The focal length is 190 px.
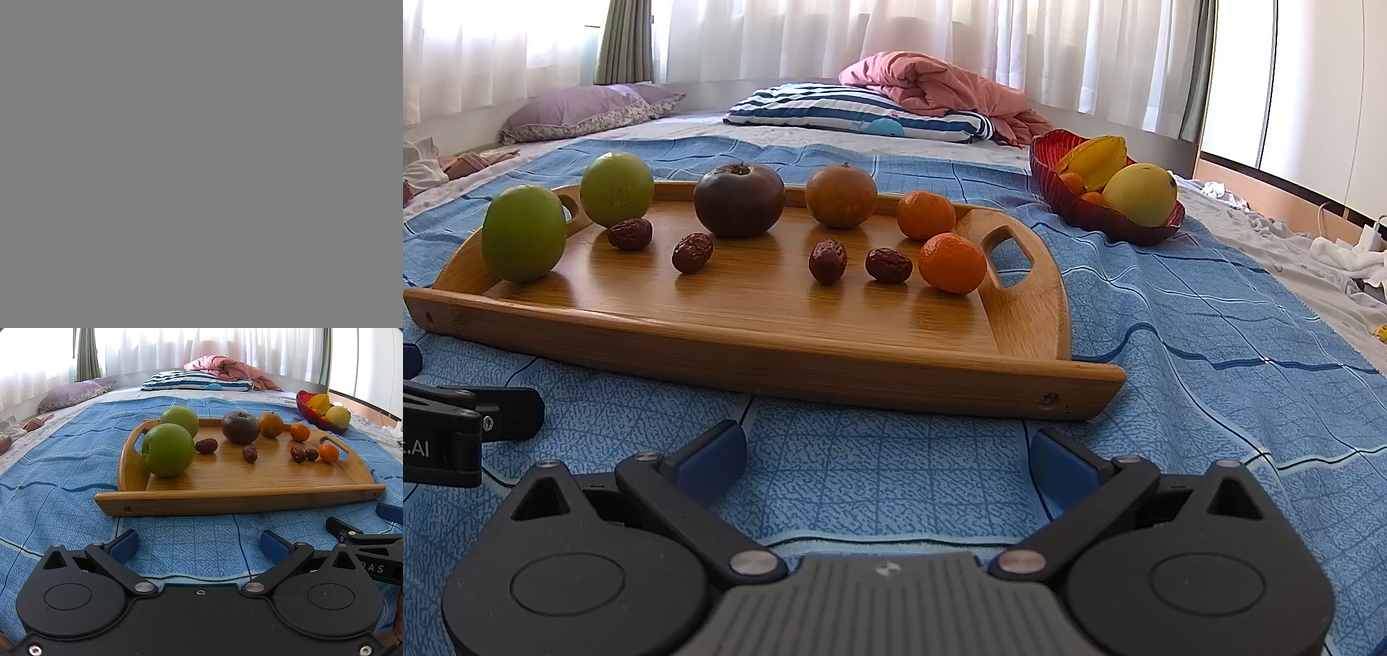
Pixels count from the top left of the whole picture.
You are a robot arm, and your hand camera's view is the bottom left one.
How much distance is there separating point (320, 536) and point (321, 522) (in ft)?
0.071

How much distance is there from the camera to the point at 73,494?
188 millimetres

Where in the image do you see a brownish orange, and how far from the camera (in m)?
(271,424), 0.314 m

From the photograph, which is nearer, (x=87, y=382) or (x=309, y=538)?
(x=309, y=538)

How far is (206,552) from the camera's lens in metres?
0.136

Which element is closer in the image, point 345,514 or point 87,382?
point 345,514

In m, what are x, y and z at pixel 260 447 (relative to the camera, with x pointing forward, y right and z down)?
(0.291, 0.097, -0.063)

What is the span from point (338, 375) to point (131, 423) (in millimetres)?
1780

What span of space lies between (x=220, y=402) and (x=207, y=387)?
1.730 feet

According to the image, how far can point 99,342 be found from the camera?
1132mm

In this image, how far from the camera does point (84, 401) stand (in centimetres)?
100.5

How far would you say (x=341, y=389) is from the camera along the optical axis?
1125 mm

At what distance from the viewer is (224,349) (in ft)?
4.328

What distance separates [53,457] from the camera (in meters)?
0.267

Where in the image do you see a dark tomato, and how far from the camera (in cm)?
(241,427), 27.7 cm

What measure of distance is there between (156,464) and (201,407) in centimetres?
39.5

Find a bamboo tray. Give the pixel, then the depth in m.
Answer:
(252, 502), 0.166 m

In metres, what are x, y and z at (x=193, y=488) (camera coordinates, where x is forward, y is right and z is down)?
(0.197, -0.007, 0.002)

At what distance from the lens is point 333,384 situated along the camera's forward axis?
3.976ft

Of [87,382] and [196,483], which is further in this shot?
[87,382]
